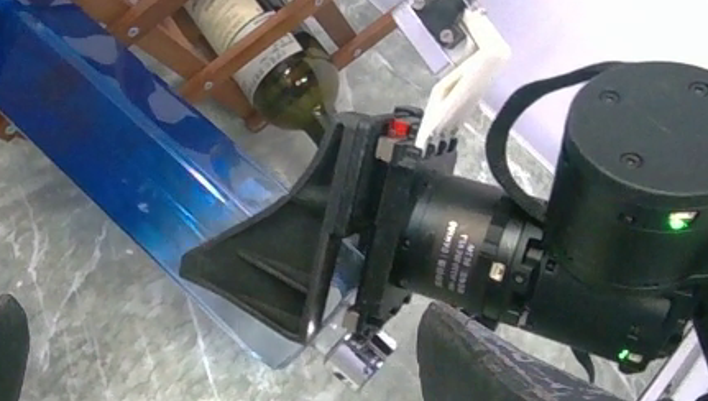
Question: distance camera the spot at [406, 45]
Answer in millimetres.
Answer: 821 millimetres.

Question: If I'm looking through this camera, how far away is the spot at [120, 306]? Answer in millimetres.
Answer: 492 millimetres.

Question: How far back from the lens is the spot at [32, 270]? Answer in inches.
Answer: 18.8 inches.

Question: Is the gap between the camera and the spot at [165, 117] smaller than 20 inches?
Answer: Yes.

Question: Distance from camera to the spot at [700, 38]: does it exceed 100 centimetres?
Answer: No.

